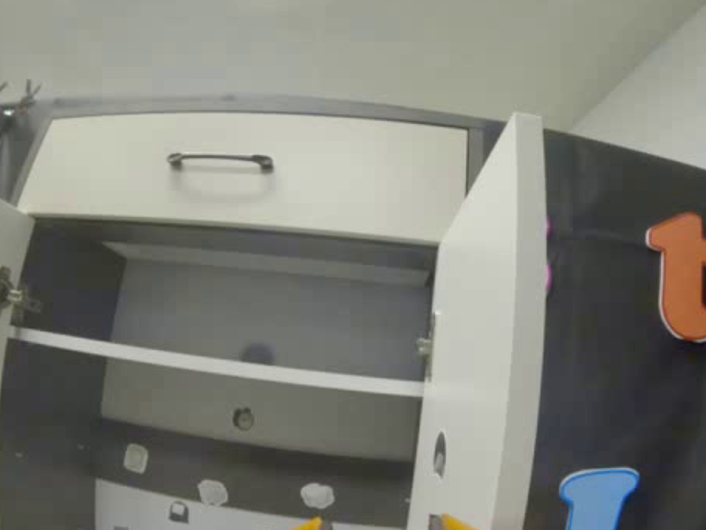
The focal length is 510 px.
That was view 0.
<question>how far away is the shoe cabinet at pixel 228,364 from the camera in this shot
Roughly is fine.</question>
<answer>0.44 m</answer>
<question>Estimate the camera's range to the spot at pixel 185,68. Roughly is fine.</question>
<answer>2.29 m</answer>
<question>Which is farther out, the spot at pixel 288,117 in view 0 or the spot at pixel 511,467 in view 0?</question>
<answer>The spot at pixel 288,117 in view 0</answer>
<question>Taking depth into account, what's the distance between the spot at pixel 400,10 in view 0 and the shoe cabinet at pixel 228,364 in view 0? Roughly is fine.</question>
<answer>2.01 m</answer>
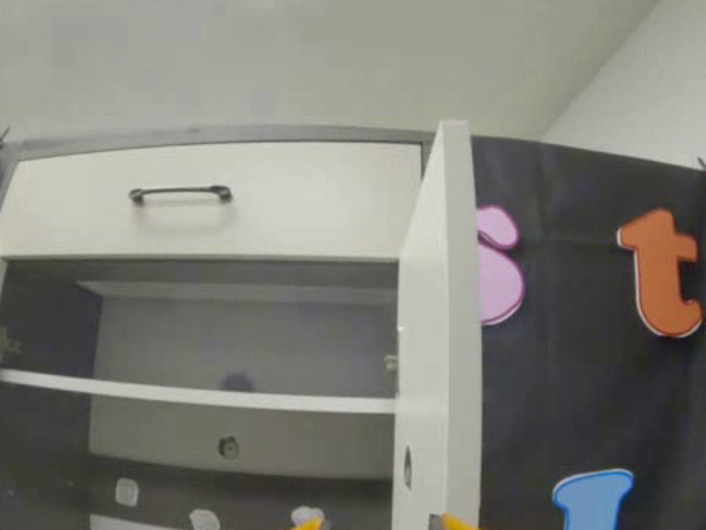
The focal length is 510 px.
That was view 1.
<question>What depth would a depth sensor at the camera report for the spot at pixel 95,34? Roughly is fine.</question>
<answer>1.79 m</answer>
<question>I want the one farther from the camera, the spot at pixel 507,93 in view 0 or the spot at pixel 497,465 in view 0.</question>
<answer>The spot at pixel 507,93 in view 0</answer>
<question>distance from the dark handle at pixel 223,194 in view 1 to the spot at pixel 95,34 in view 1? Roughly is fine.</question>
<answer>1.96 m</answer>
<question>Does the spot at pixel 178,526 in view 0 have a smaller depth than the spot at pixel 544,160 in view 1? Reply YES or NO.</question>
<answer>YES</answer>
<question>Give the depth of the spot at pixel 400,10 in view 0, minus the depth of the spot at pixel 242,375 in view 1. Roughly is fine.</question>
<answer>1.15 m</answer>
